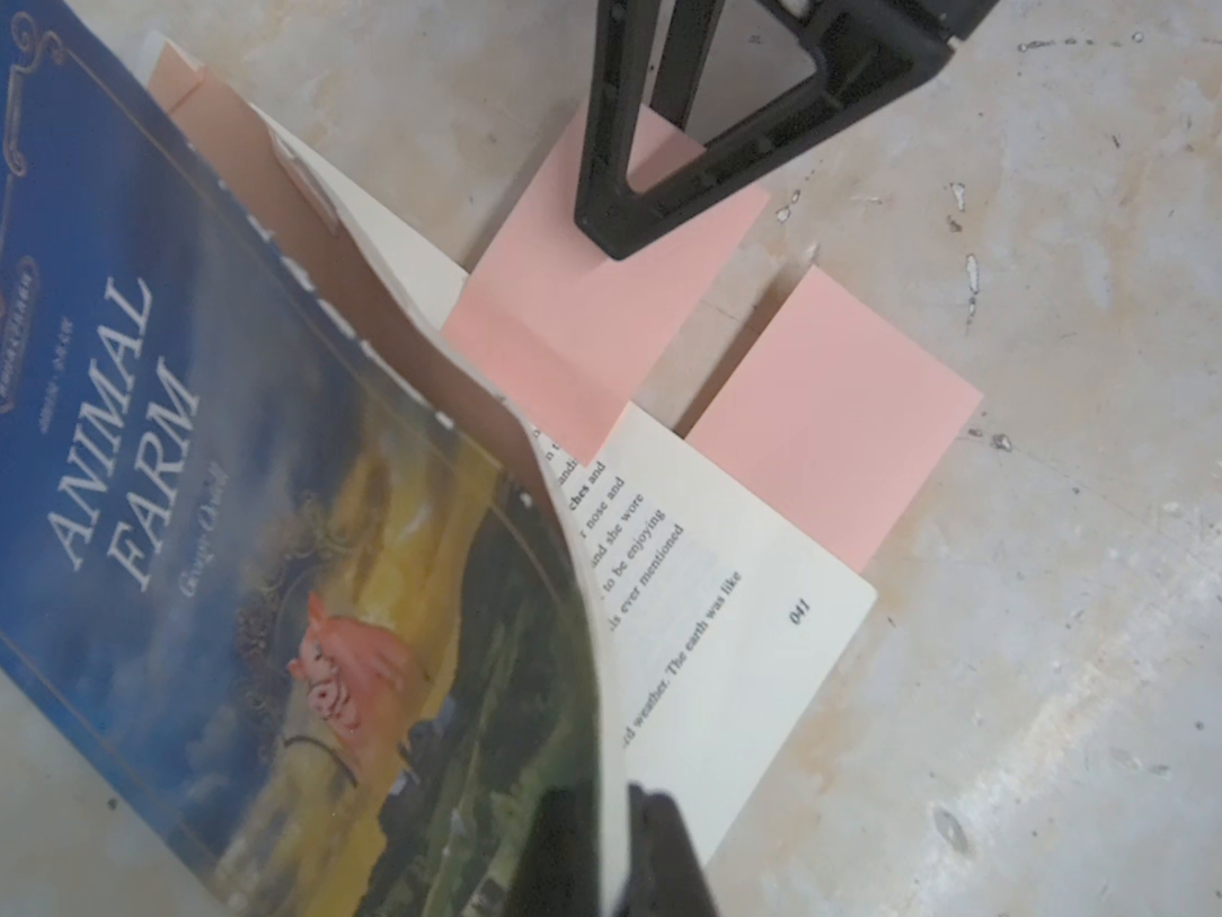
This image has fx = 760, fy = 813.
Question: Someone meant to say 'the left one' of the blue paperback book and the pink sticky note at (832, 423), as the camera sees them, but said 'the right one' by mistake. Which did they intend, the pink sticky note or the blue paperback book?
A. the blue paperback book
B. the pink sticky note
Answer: A

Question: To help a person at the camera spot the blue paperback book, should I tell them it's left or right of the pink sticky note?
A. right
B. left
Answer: B

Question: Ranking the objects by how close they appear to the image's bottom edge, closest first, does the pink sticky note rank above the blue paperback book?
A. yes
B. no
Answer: B

